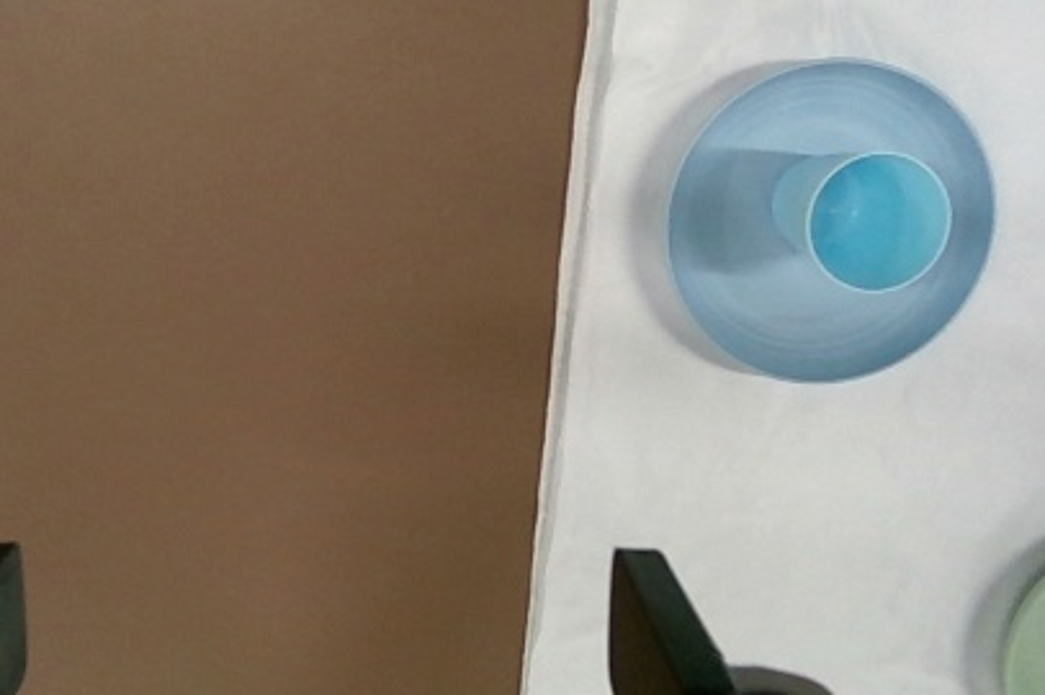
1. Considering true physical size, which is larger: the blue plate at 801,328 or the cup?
the blue plate
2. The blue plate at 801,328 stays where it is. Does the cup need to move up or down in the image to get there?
down
